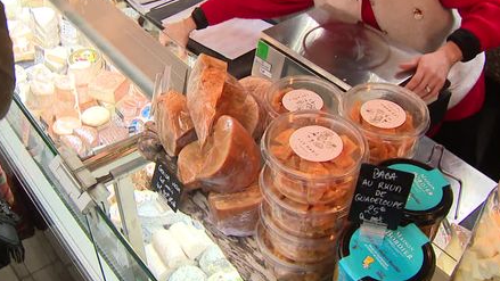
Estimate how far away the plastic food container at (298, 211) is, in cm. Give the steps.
Edges: (259, 180), (351, 197)
Physical span ≈ 14.5 cm
Span in the image = sqrt((351 - 259)^2 + (197 - 180)^2) = 94 px
Focal length ≈ 520 px
Distance from the camera = focal length * physical span / span in the image = 520 * 14.5 / 94 = 80.2 cm
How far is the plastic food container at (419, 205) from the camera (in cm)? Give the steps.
Edges: (400, 158), (432, 240)
Physical span ≈ 13.4 cm
Span in the image = sqrt((432 - 400)^2 + (240 - 158)^2) = 88 px
Distance from the camera = focal length * physical span / span in the image = 520 * 13.4 / 88 = 79.2 cm
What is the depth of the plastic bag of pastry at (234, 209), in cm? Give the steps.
Edges: (252, 184), (252, 235)
Physical span ≈ 8.9 cm
Span in the image = 235 - 184 = 51 px
Distance from the camera = focal length * physical span / span in the image = 520 * 8.9 / 51 = 90.7 cm
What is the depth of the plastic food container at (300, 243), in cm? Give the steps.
Edges: (257, 228), (335, 253)
Physical span ≈ 13.1 cm
Span in the image = sqrt((335 - 257)^2 + (253 - 228)^2) = 82 px
Distance from the camera = focal length * physical span / span in the image = 520 * 13.1 / 82 = 83.1 cm
